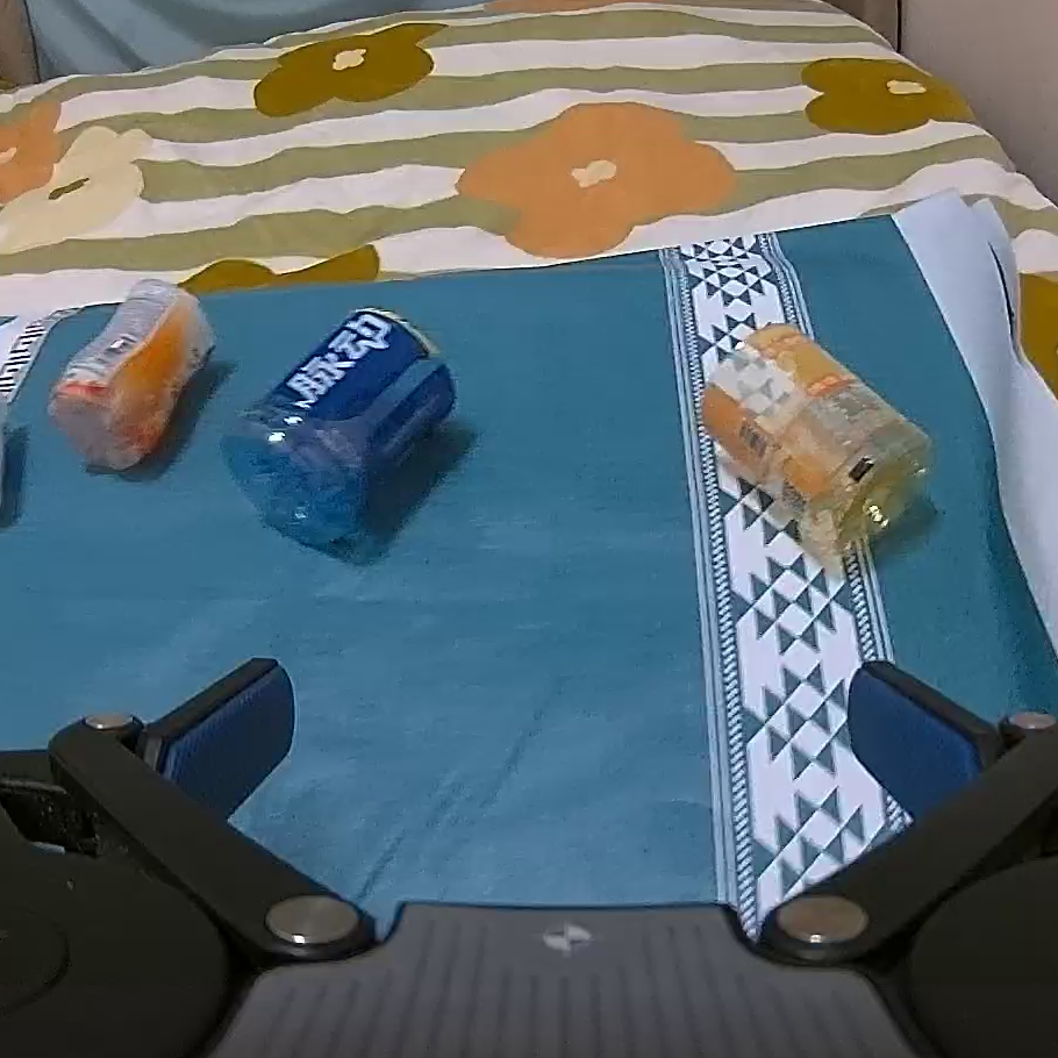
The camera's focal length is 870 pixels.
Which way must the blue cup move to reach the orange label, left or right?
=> right
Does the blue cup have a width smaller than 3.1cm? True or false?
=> false
